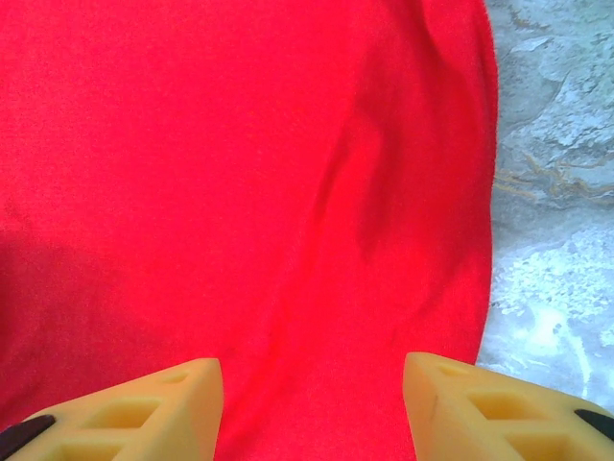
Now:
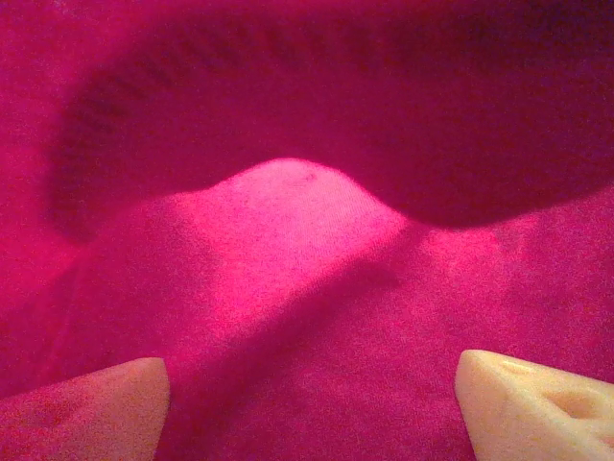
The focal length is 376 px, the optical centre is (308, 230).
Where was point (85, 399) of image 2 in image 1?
on the gripper
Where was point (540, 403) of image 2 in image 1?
on the gripper
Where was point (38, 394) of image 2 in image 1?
on the gripper
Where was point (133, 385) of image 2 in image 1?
on the gripper
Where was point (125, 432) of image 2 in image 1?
on the gripper
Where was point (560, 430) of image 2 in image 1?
on the gripper
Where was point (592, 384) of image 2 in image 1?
on the gripper
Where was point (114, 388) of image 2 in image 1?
on the gripper
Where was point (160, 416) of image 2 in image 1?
on the gripper
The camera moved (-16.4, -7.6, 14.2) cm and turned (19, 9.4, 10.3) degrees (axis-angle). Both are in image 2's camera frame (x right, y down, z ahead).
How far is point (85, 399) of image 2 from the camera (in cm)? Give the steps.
Same point in image 1: it moves with the camera, so can't triangulate
Depth ≈ 7.1 cm
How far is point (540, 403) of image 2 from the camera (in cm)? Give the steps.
Same point in image 1: it moves with the camera, so can't triangulate
Depth ≈ 6.5 cm
